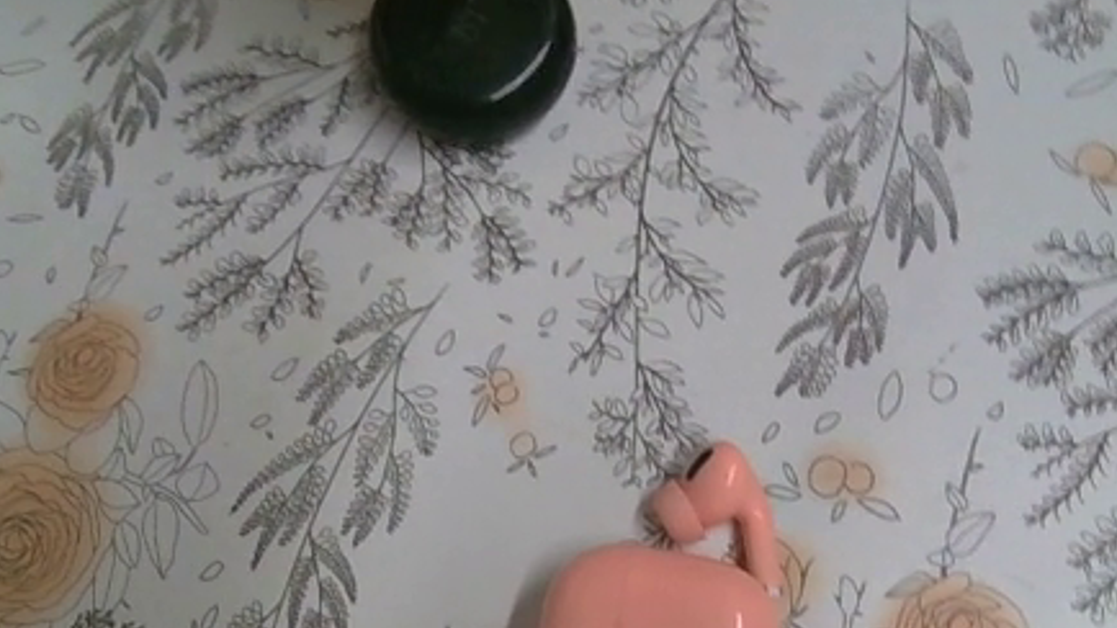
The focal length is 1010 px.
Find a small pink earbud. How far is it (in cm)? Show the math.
Location: (719, 490)
Edge pixels: (685, 471), (782, 584)
Apparent span = sqrt((782 - 685)**2 + (584 - 471)**2) = 149 px
Physical span ~ 2.9 cm
Depth = focal length * physical span / apparent span = 1010 * 2.9 / 149 = 19.7 cm
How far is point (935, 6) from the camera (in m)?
0.247
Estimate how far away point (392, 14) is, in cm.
23.5
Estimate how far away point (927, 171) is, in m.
0.231
